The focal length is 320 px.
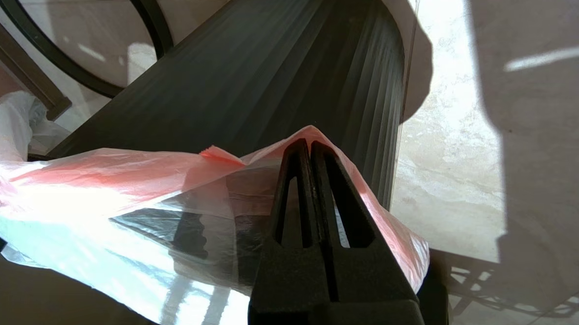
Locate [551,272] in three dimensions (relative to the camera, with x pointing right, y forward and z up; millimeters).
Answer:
(410, 493, -172)

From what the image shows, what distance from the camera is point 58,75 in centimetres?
54.9

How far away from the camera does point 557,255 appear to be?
1.506 feet

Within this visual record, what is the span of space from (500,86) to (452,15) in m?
0.09

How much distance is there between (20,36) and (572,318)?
1.06m

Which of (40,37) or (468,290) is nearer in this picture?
(40,37)

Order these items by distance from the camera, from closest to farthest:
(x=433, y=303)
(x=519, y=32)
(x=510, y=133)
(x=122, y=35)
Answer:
(x=519, y=32)
(x=510, y=133)
(x=122, y=35)
(x=433, y=303)

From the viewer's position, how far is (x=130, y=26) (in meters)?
0.41

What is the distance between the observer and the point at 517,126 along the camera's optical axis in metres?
0.33

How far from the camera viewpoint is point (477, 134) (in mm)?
350

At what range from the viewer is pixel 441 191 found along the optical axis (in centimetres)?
44.1

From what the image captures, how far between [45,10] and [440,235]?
2.263 feet

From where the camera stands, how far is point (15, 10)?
441mm

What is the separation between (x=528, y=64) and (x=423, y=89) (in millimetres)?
88

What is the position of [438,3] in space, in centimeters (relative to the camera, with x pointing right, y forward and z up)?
(12.5, 26.4, 13.3)

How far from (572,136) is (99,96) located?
66.9cm

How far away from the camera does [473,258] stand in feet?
1.77

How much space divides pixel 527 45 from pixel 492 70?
0.104ft

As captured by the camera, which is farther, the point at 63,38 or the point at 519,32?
the point at 63,38

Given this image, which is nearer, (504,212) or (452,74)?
(452,74)

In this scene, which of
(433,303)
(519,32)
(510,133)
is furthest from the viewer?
(433,303)

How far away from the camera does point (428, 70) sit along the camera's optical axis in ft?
1.02

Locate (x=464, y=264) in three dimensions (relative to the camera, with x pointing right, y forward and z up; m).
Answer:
(0.313, 0.563, -0.182)
